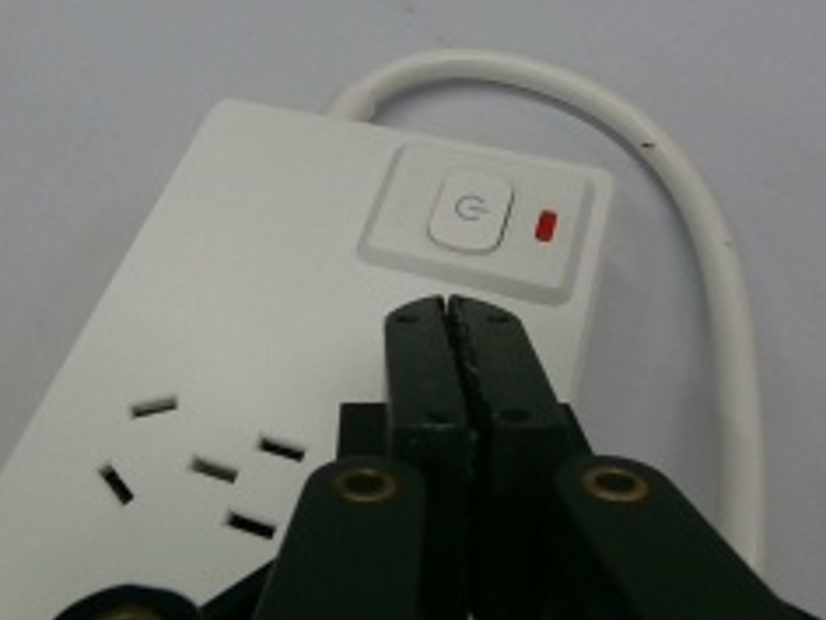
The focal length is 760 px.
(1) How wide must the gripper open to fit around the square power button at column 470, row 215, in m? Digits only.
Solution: 0.013
